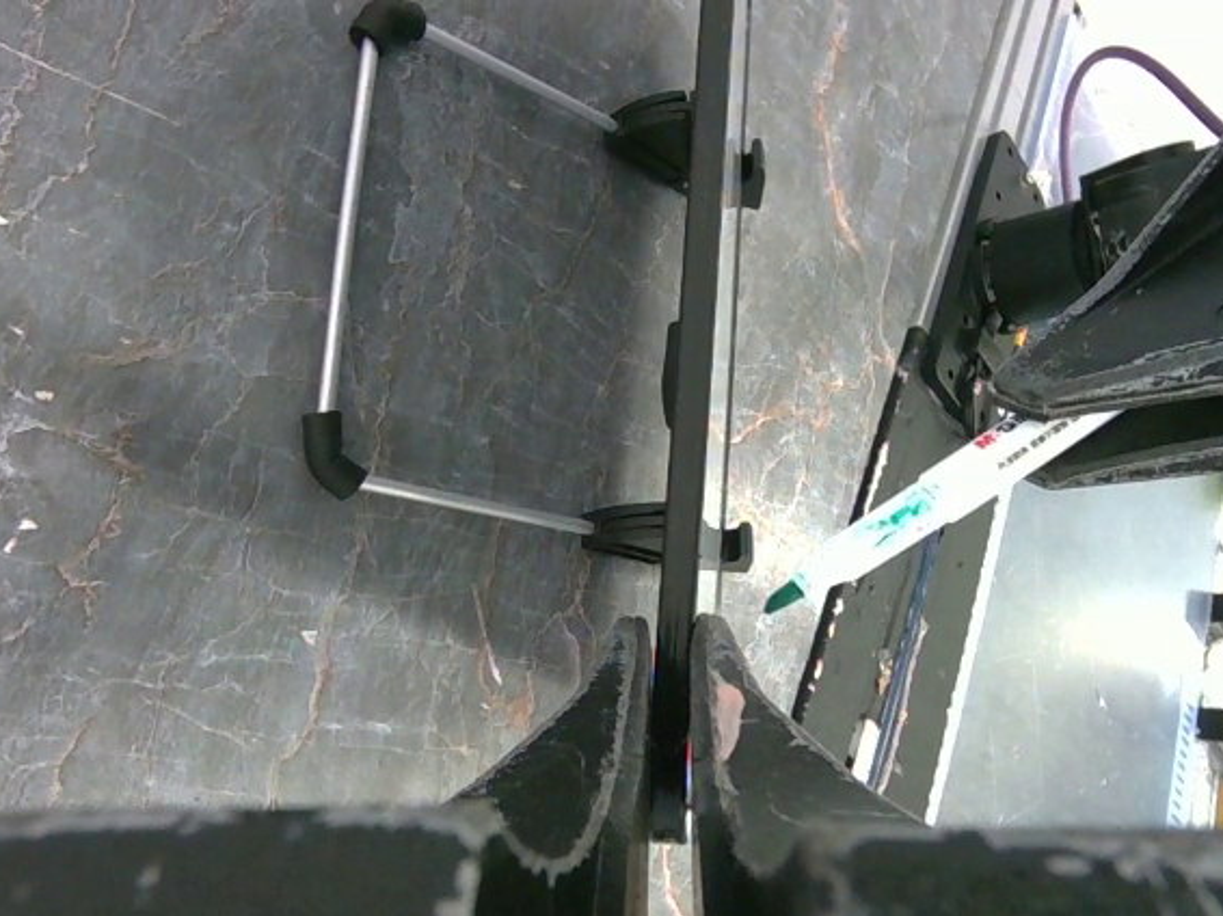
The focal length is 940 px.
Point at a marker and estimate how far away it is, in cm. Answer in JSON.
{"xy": [1020, 443], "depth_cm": 15.9}
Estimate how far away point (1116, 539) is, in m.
0.693
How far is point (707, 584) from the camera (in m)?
0.153
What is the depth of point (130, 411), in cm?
23.6
